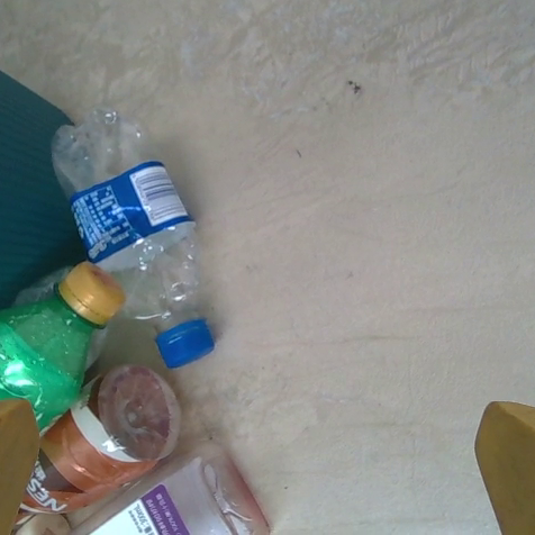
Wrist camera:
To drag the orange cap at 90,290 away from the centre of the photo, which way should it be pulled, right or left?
left

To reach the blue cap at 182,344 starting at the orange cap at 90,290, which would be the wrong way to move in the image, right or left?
left

